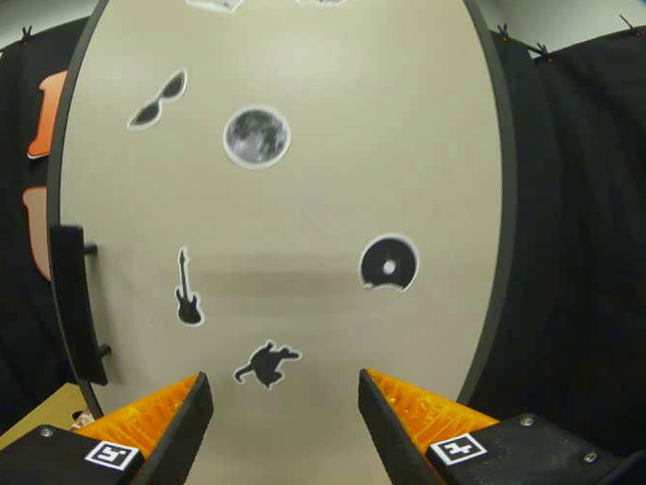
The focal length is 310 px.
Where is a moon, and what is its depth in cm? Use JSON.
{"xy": [256, 137], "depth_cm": 21.8}
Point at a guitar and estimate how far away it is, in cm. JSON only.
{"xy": [185, 291], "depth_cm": 23.1}
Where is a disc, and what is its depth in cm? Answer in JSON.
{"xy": [388, 263], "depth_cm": 22.8}
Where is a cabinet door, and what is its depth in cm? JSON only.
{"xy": [287, 227], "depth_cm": 22.5}
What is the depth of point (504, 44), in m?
0.304
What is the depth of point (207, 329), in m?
0.235
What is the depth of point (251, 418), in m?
0.247
